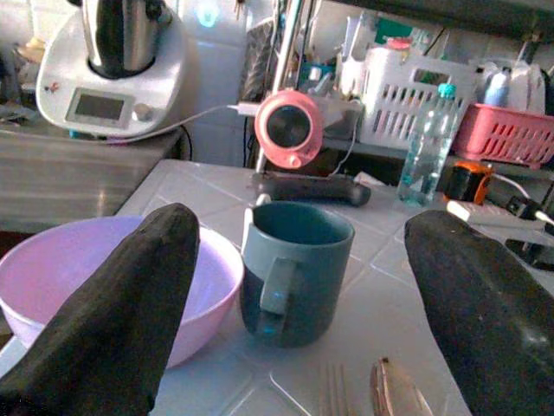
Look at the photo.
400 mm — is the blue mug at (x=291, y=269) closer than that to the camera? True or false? True.
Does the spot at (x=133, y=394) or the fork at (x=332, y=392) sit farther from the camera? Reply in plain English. Seen from the camera, of the spot at (x=133, y=394) and the fork at (x=332, y=392) the further one is the fork at (x=332, y=392).
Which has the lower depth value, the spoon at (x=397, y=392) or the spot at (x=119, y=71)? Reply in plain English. Comparing the spoon at (x=397, y=392) and the spot at (x=119, y=71), the smaller distance from the camera belongs to the spoon at (x=397, y=392).
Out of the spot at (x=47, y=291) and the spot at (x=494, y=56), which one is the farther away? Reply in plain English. As for the spot at (x=47, y=291) and the spot at (x=494, y=56), the farther away is the spot at (x=494, y=56).
